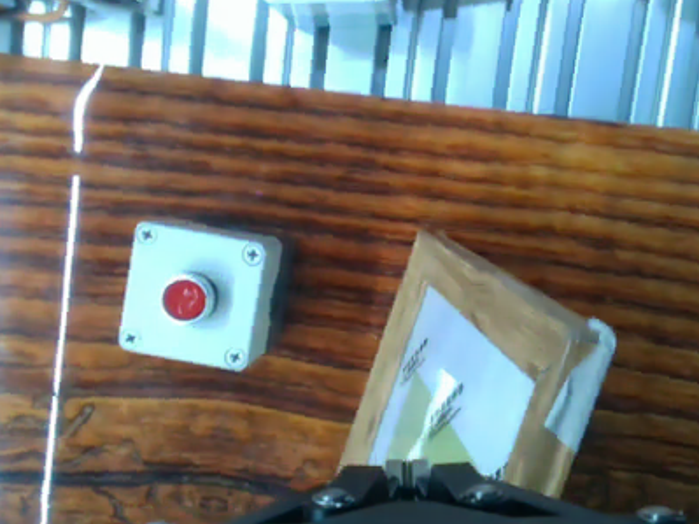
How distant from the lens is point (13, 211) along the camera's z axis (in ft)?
1.79

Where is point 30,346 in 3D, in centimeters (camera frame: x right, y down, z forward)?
(-21.1, 5.6, 55.2)

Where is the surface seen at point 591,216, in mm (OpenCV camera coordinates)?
(156, -29, 500)

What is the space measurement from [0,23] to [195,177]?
0.518 feet

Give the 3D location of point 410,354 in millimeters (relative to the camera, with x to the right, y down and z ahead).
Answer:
(35, 53, 450)

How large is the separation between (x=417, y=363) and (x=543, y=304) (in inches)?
5.59

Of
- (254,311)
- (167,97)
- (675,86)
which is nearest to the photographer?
(254,311)

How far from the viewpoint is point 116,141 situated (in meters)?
0.53

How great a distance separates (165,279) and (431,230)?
0.17 m

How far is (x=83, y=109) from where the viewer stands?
53.3cm

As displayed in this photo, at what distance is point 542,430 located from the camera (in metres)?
0.27

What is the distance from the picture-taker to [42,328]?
21.65 inches

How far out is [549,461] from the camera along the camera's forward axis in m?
0.27

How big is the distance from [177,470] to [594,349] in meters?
0.37

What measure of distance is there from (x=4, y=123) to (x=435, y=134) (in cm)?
28.1

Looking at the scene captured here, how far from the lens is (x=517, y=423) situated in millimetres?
287

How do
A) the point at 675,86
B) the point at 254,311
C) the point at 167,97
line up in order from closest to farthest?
the point at 254,311 → the point at 675,86 → the point at 167,97

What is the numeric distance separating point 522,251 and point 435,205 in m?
0.06

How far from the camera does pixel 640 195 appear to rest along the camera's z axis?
0.49 m

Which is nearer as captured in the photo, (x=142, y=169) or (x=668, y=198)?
(x=668, y=198)

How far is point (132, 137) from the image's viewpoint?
53.1 centimetres

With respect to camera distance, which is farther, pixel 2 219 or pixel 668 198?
pixel 2 219

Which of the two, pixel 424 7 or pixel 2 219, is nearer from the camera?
pixel 424 7
